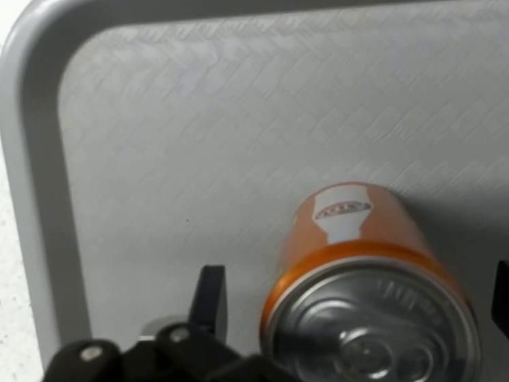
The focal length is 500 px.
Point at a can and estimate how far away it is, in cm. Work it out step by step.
Position in the image: (369, 328)
Edge pixels: (268, 298), (452, 278)
Apparent span = √((452 - 268)² + (298 - 278)²) = 185 px
Actual span ≈ 4.6 cm
Depth = focal length · actual span / apparent span = 500 · 4.6 / 185 = 12.4 cm
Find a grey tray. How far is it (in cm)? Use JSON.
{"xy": [506, 104], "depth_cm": 20.3}
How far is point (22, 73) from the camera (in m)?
0.209
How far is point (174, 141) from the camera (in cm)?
22.2
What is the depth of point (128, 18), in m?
0.210
